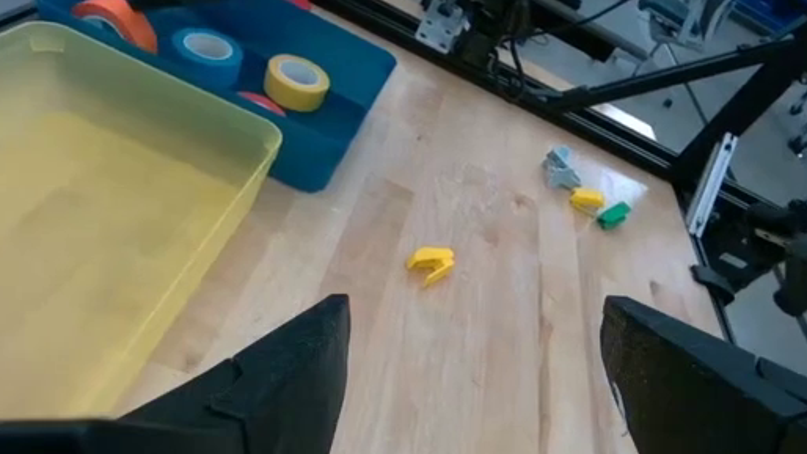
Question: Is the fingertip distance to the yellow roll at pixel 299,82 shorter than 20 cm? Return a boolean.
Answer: false

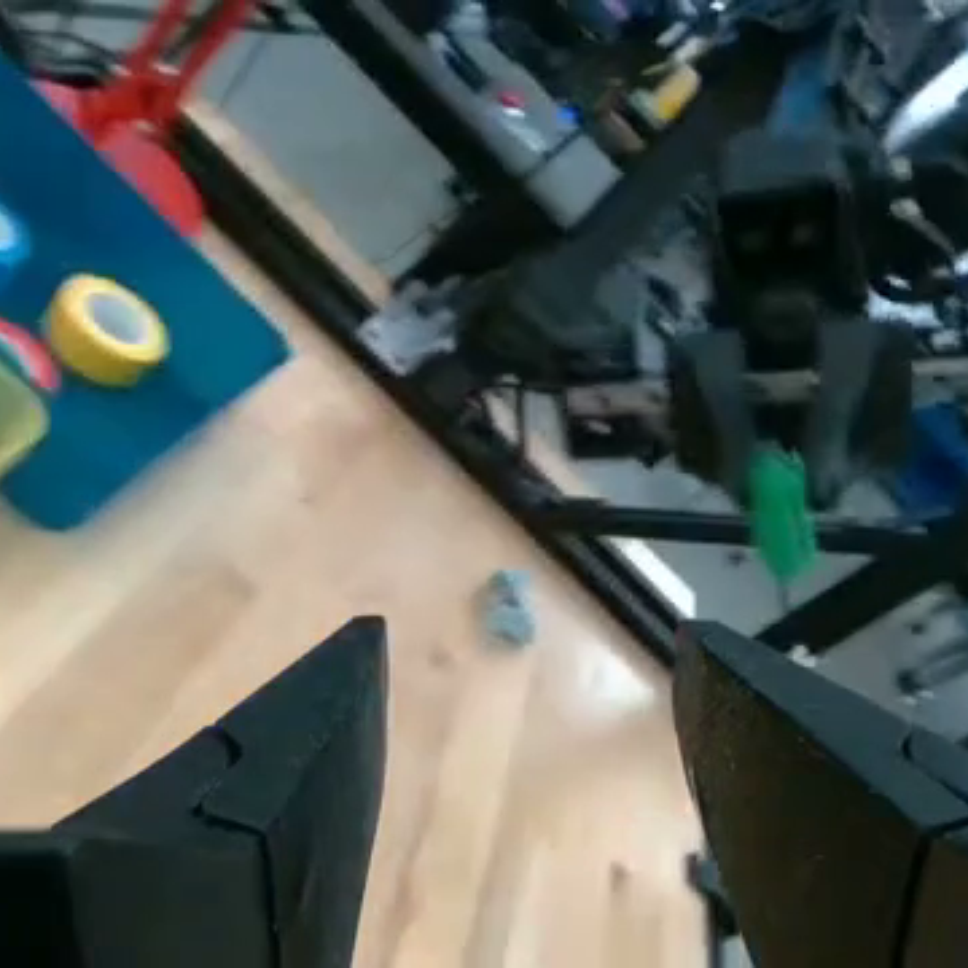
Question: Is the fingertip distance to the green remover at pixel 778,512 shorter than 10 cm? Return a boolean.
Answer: false

